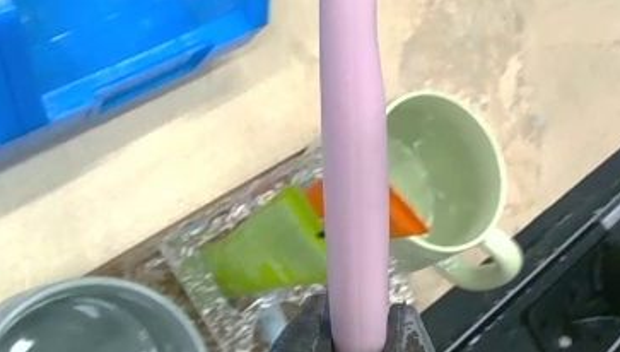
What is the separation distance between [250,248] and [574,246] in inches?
14.08

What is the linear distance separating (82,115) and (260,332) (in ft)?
0.50

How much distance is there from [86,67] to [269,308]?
0.19 metres

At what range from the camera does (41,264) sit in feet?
1.35

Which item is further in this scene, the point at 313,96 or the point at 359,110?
the point at 313,96

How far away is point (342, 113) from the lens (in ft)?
0.33

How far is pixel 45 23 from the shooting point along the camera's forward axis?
0.44 metres

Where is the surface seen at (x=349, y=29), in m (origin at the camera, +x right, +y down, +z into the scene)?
(0.005, -0.019, 0.096)

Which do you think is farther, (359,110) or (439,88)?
(439,88)

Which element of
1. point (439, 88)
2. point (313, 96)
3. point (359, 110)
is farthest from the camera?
point (439, 88)

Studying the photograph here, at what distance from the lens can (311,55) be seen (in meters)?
0.52

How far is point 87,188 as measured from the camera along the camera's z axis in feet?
1.41

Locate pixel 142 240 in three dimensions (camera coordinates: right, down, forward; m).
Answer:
(-0.094, 0.037, 0.437)

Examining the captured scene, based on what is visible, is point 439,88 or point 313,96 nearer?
point 313,96

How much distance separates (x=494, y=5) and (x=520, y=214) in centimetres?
18.1

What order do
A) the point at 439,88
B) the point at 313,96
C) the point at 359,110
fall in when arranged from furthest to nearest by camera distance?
the point at 439,88 → the point at 313,96 → the point at 359,110

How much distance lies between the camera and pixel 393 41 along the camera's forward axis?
556 mm

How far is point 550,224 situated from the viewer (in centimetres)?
58.2

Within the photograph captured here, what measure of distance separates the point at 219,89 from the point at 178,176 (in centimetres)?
6.5

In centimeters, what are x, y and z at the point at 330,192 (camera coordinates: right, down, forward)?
(0.3, 0.2, 10.6)

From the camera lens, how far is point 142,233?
1.438 ft

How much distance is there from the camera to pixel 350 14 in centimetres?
9.6

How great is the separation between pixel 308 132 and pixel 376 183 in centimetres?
40.0
